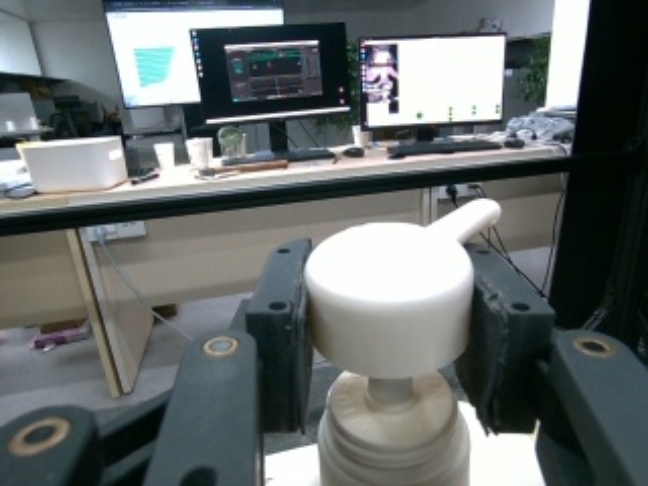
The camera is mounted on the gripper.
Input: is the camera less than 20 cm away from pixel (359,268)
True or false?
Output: True.
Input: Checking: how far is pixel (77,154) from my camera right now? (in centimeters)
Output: Approx. 135.9 cm.
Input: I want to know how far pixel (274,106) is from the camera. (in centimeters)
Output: Approx. 178.4 cm.
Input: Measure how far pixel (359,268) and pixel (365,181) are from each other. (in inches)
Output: Approx. 37.6 in.
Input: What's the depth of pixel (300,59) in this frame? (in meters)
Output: Approx. 1.742 m.
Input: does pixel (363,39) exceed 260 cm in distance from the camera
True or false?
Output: False.
